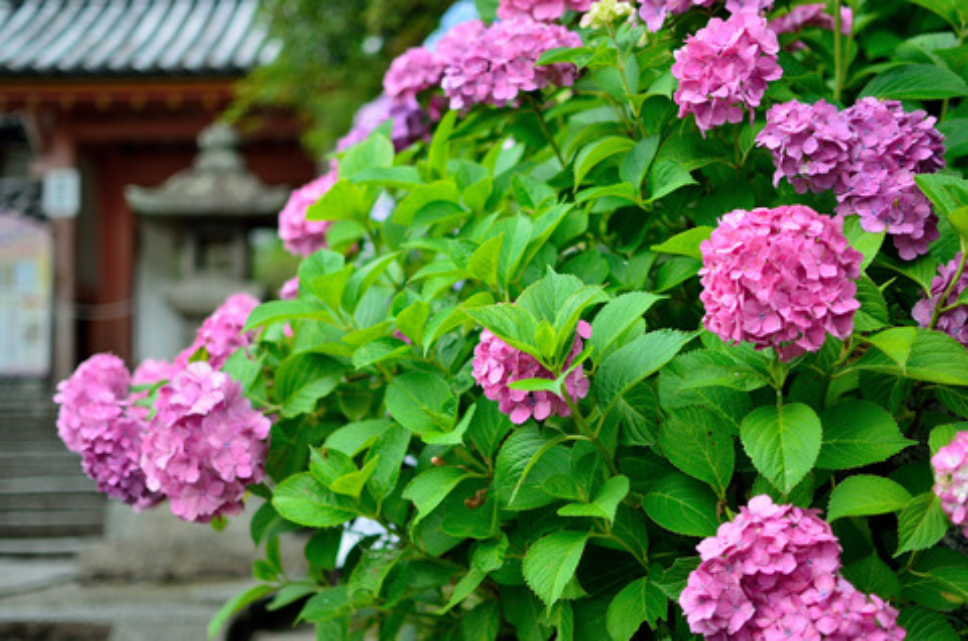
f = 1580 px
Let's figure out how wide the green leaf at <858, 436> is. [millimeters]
66 millimeters
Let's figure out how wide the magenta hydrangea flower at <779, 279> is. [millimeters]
147 millimeters
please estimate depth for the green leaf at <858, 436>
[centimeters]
160.0 centimeters
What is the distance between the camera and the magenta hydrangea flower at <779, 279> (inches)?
58.4 inches
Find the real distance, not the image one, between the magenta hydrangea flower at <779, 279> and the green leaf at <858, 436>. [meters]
0.219 meters
